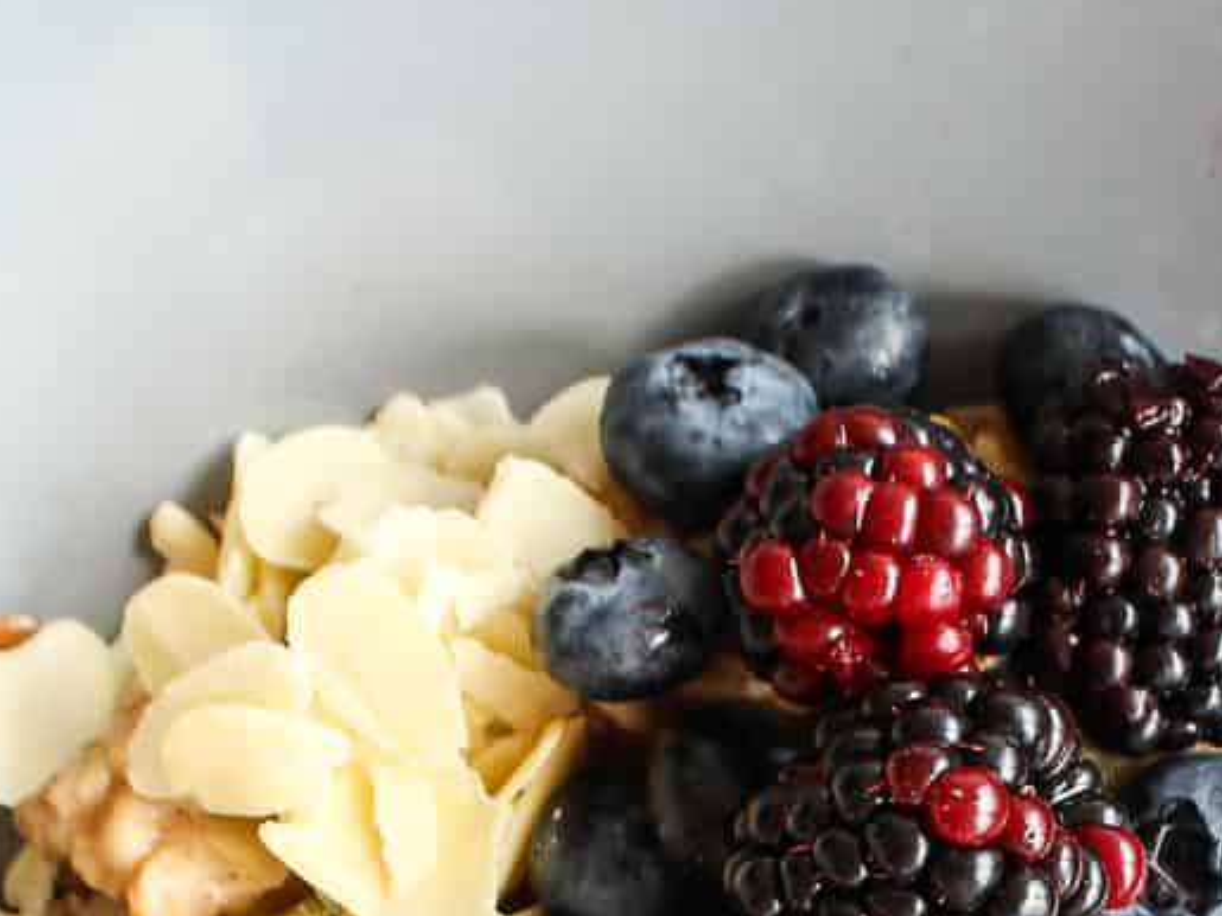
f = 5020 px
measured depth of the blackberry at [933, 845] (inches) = 12
